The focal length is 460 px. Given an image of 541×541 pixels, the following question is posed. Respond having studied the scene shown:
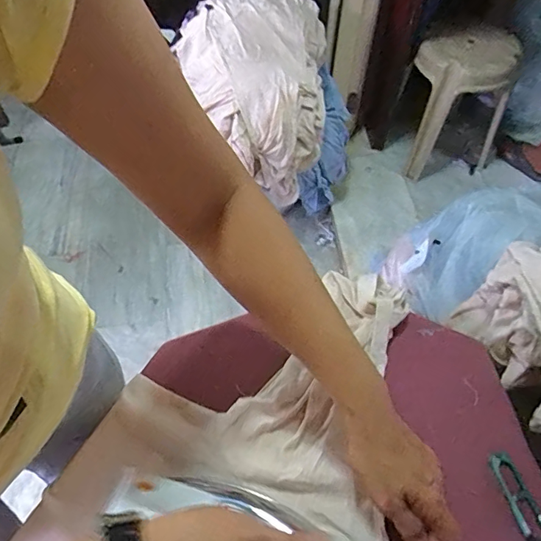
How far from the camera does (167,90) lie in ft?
0.960

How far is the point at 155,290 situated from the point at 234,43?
2.585 feet

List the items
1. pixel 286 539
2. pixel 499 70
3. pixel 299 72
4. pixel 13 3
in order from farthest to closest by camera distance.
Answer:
pixel 499 70
pixel 299 72
pixel 286 539
pixel 13 3

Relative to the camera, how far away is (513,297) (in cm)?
89.8

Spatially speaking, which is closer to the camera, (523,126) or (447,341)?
(447,341)

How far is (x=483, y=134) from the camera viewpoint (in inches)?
71.14

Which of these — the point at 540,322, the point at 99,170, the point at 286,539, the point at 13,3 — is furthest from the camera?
the point at 99,170

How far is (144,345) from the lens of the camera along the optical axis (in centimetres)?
142.9

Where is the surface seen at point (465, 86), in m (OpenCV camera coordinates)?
(0.590, -0.559, 1.391)

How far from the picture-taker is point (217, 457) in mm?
450

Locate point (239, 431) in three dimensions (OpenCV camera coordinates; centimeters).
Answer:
(-3.1, 16.3, 46.7)

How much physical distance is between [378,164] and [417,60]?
37.6cm

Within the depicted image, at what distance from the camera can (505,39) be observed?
139.7cm

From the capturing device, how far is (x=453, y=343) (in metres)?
0.508

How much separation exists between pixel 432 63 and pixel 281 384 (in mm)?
1326

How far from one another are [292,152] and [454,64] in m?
0.601

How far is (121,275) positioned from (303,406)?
1.205 metres

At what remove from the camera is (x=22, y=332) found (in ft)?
1.206

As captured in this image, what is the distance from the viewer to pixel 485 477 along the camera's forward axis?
438 mm

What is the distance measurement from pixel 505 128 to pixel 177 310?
4.983 feet

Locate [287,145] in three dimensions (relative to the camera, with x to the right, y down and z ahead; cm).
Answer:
(4.7, -34.0, 125.3)

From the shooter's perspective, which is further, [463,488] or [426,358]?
[426,358]

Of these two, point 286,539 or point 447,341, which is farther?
point 447,341
